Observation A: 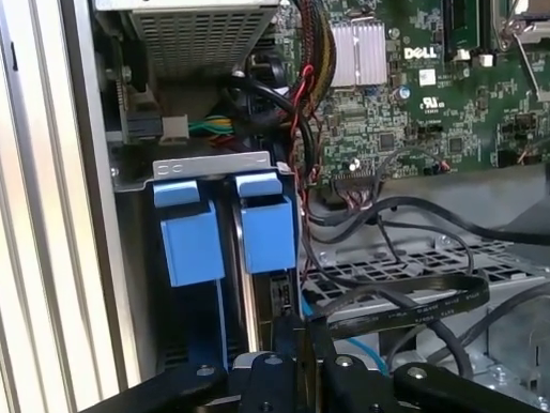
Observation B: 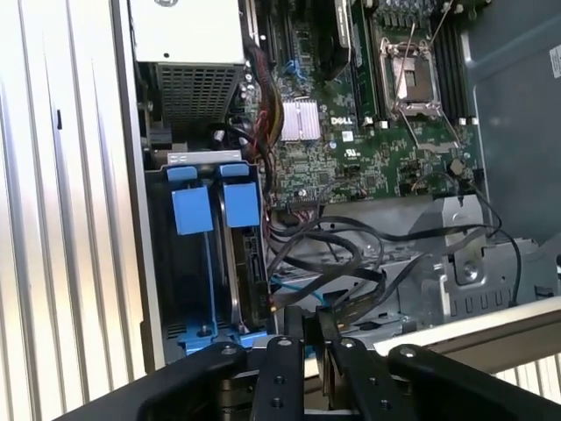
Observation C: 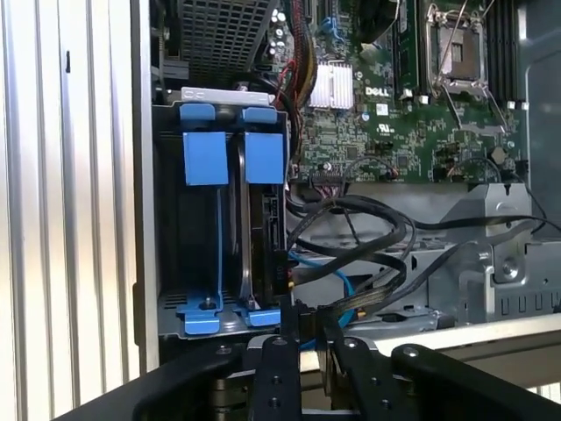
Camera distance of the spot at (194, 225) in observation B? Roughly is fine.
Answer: The camera depth at the spot at (194, 225) in observation B is 0.20 metres.
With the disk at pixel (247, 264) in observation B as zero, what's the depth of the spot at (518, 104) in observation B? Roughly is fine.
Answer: The spot at (518, 104) in observation B is farther from the camera than the disk at pixel (247, 264) in observation B by 0.19 metres.
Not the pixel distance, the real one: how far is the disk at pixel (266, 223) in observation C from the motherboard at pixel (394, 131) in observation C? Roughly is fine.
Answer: The 3D distance between the disk at pixel (266, 223) in observation C and the motherboard at pixel (394, 131) in observation C comes to 0.23 metres.
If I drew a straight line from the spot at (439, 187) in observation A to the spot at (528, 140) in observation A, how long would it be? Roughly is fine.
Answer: The real-world distance between the spot at (439, 187) in observation A and the spot at (528, 140) in observation A is approximately 0.08 metres.
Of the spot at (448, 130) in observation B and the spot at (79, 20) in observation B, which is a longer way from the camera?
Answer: Comparing how far the spot at (448, 130) in observation B and the spot at (79, 20) in observation B are from the camera, the farther is the spot at (448, 130) in observation B.
